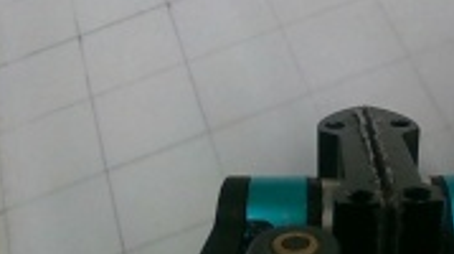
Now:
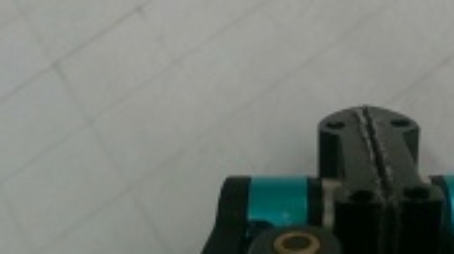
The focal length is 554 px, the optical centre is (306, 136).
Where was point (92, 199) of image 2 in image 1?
[372, 55]
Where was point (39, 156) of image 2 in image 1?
[323, 10]
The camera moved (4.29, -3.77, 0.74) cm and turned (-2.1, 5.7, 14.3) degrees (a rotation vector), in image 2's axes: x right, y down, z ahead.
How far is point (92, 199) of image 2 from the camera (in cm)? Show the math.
In image 1: (372, 55)
Lens distortion: small
Without the rotation = (372, 55) rotated by (2.1, -5.7, -14.3) degrees = (293, 28)
Shift in x = 293 - 92 = 201 px
Pixels from centre = 293 - 306 = -13 px
Depth = (focal length * move right - pixels from centre * move ahead) / shift = (554 * 4.29 - (-13) * 0.74) / 201 = (2376.66 - (-9.62)) / 201 = 2386.28 / 201 = 11.9 cm
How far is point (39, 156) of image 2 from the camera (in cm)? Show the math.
In image 1: (323, 10)
Lens distortion: small
Without the rotation = (323, 10) rotated by (2.1, -5.7, -14.3) degrees = (234, -5)
Shift in x = 234 - 39 = 195 px
Pixels from centre = 234 - 306 = -72 px
Depth = (focal length * move right - pixels from centre * move ahead) / shift = (554 * 4.29 - (-72) * 0.74) / 195 = (2376.66 - (-53.28)) / 195 = 2429.94 / 195 = 12.5 cm
